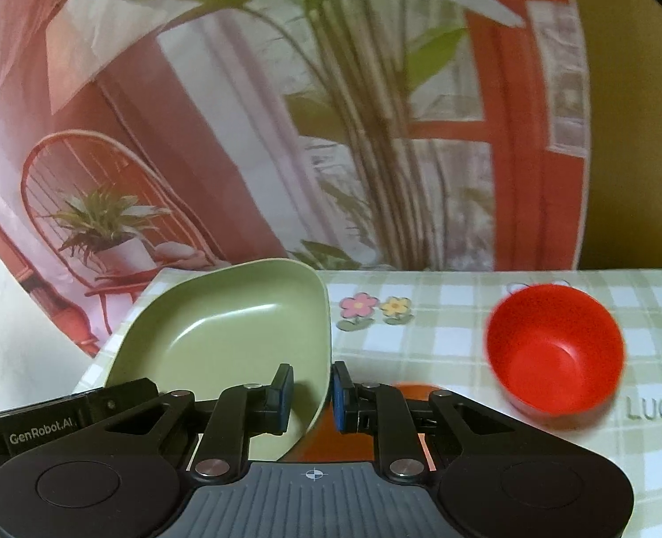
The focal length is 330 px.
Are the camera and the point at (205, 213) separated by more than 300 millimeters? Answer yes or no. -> Yes.
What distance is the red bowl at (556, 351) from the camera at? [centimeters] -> I'd estimate 23.1 centimeters.
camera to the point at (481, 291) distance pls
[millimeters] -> About 322 millimeters.
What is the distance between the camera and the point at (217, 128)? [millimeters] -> I'd estimate 336 millimeters.
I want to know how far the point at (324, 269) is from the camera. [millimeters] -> Around 476 millimeters.
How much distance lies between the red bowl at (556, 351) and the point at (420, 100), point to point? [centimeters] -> Around 25.3 centimeters.
